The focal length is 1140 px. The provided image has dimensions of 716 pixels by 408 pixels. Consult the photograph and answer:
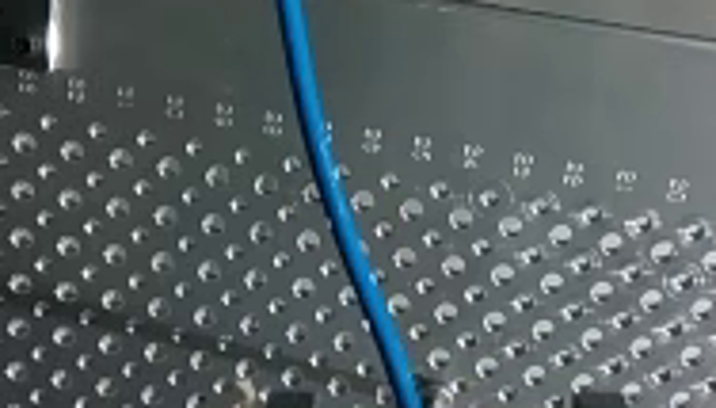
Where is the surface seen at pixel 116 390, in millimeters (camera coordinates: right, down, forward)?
(-104, 81, 496)

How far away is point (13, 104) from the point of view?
1.563ft

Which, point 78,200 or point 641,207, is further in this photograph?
point 78,200

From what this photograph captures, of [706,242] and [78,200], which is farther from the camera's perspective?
[78,200]

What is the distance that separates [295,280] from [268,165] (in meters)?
0.048

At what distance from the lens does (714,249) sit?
1.436 ft

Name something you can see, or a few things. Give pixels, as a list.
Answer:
- blue cable [306, 112]

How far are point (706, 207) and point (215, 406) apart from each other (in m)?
0.220

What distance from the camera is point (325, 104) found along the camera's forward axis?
0.453 m

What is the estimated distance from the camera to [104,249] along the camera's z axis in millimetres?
483

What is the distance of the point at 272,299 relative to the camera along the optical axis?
474 mm

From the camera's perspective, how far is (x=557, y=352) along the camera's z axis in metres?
0.458

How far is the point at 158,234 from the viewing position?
477 millimetres

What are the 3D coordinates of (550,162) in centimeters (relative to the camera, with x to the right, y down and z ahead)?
(7.4, -1.6, 44.2)

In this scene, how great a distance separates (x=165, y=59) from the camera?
0.461 m

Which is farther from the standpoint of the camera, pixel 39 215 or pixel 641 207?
pixel 39 215

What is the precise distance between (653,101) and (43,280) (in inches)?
10.24

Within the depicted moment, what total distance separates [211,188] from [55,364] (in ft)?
0.353
